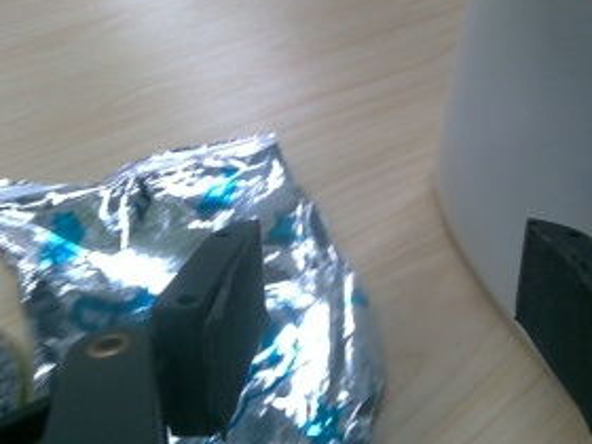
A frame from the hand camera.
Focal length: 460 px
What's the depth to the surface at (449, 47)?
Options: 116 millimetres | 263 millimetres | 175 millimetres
263 millimetres
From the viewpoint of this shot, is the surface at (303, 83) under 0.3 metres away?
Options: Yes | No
Yes
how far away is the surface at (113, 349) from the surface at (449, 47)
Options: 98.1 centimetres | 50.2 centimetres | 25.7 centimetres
25.7 centimetres
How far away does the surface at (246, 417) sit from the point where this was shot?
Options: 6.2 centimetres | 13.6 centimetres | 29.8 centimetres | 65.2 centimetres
13.6 centimetres
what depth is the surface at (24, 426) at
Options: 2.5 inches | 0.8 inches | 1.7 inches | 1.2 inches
2.5 inches
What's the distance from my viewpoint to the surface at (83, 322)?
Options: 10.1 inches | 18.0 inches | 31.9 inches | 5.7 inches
5.7 inches
